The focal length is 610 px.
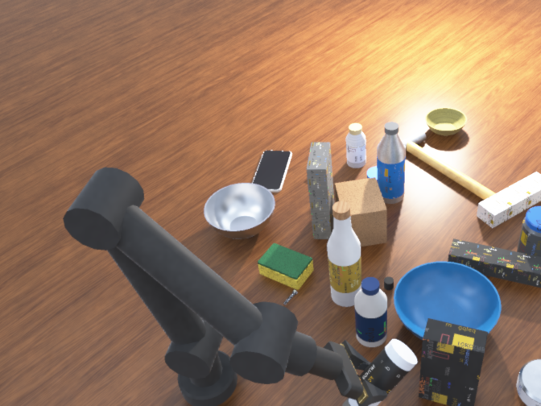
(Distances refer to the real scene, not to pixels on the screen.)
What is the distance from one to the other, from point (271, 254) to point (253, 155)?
1.287ft

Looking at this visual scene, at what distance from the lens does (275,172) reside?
147.2cm

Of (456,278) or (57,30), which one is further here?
(57,30)

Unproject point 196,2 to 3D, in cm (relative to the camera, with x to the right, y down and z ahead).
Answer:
(-28.1, -76.1, 231.6)

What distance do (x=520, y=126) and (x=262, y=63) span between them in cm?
80.7

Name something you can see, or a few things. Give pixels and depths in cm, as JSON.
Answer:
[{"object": "box", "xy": [365, 209], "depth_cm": 120.9}, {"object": "bottle", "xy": [387, 368], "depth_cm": 90.1}]

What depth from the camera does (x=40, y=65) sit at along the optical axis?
2.062 meters

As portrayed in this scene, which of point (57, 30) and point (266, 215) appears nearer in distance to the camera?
point (266, 215)

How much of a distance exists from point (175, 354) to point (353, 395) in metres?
0.282

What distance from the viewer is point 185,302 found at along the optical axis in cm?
80.8

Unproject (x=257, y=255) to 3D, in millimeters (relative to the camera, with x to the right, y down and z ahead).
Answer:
(-28, 111, 1284)

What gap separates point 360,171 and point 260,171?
243mm

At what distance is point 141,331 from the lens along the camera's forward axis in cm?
117.4

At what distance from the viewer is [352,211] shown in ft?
3.971

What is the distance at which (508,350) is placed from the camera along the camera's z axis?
1037 mm

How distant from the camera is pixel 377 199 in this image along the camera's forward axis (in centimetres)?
122.8

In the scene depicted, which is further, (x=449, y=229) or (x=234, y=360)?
(x=449, y=229)

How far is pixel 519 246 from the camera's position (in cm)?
117.1
